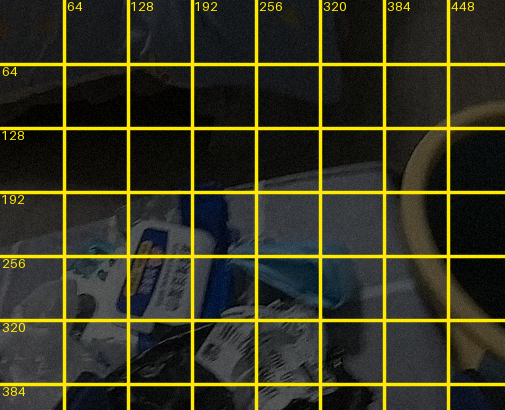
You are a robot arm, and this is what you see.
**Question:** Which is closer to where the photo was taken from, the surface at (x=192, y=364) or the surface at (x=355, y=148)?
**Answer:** The surface at (x=192, y=364) is the nearer one.

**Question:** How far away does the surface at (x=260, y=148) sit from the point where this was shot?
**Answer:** The surface at (x=260, y=148) sits about 27.5 inches away.

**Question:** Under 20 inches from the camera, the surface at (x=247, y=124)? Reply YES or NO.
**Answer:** NO.

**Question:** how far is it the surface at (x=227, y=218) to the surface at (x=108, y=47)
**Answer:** ~16.7 inches

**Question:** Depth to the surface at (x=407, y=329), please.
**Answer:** 9.8 inches from the camera.

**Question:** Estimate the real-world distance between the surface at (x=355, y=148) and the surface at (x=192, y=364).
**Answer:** I'd say 22.1 inches.

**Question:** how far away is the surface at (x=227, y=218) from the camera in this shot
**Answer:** 12.4 inches, roughly.

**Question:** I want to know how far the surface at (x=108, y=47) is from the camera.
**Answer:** Roughly 23.3 inches.

